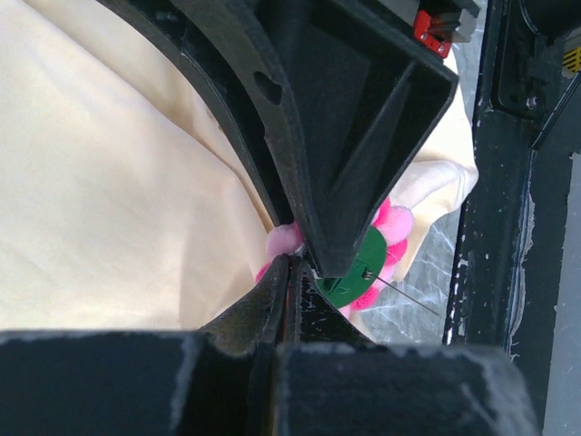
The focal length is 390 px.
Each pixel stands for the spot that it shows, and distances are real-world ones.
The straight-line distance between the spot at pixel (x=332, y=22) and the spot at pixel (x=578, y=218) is 38 centimeters.
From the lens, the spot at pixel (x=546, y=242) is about 35 centimeters away.
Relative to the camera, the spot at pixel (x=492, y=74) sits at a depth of 33 centimeters.
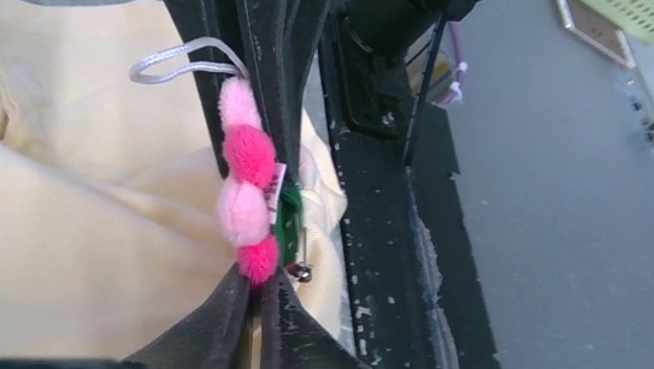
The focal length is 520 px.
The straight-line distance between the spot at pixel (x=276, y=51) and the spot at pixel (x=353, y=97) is 28 centimeters.
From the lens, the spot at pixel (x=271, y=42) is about 13 centimeters away.
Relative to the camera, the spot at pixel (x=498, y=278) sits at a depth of 41 centimeters.
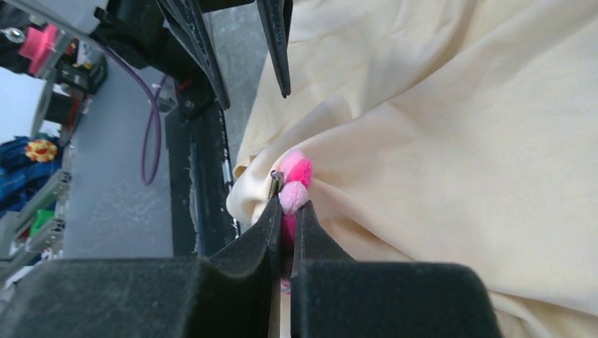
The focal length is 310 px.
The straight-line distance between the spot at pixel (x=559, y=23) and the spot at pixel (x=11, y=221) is 116 centimeters.
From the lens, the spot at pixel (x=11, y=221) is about 81 centimeters away.
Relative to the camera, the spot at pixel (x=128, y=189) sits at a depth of 52 centimeters.
